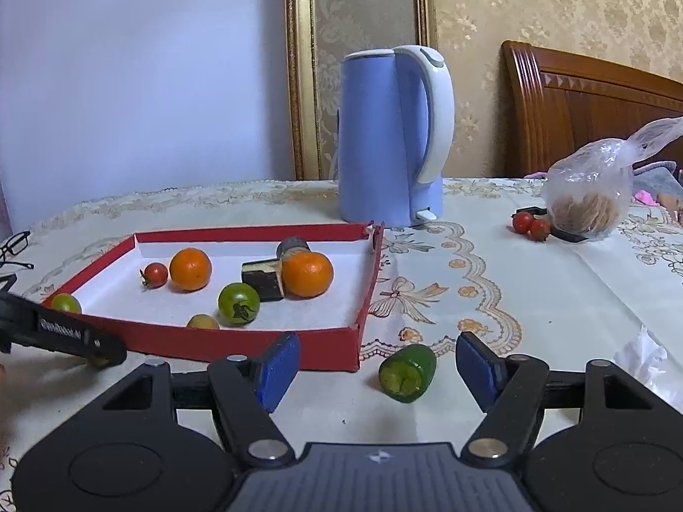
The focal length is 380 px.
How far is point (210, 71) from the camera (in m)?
0.934
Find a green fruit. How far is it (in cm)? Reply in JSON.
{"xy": [408, 373], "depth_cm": 20.7}
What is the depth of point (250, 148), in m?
1.038
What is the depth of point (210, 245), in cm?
40.7
